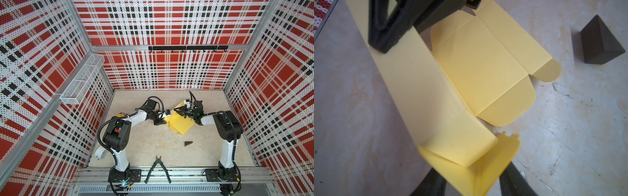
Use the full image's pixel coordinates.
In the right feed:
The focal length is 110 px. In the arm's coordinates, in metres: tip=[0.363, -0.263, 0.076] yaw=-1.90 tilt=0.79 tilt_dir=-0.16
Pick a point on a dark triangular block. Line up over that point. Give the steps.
Dark triangular block: at (599, 42)
Spot straight below the gripper: (480, 150)
Offset right in the picture: about 0.174 m
Offset up in the picture: about 0.134 m
Picture right, in the arm's axes = (cos(yaw), sin(yaw)) = (cos(-1.90), sin(-1.90)) = (-0.323, -0.946)
Picture up, in the arm's axes = (-sin(yaw), cos(yaw)) = (0.946, -0.323)
Move = offset right * picture right + offset up * picture up = 0.174 * (-0.323, -0.946) + 0.134 * (0.946, -0.323) = (0.071, -0.208) m
New position = tip + move = (0.363, -0.263) + (0.071, -0.208) = (0.434, -0.471) m
Distance to move = sqrt(0.071^2 + (-0.208)^2) = 0.220 m
Lined up before the move (within 0.02 m)? 0.220 >= 0.02, so no
